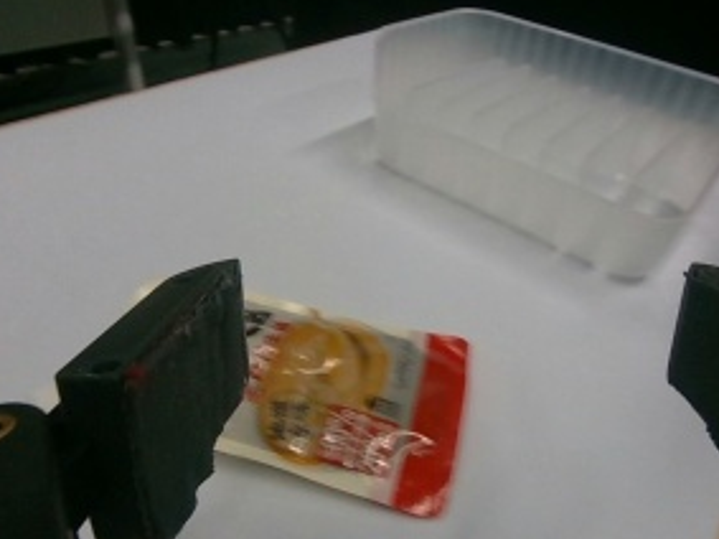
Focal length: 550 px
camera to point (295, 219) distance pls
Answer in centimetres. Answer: 35.4
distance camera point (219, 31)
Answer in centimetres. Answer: 240.9
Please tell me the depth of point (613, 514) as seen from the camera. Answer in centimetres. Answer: 20.9
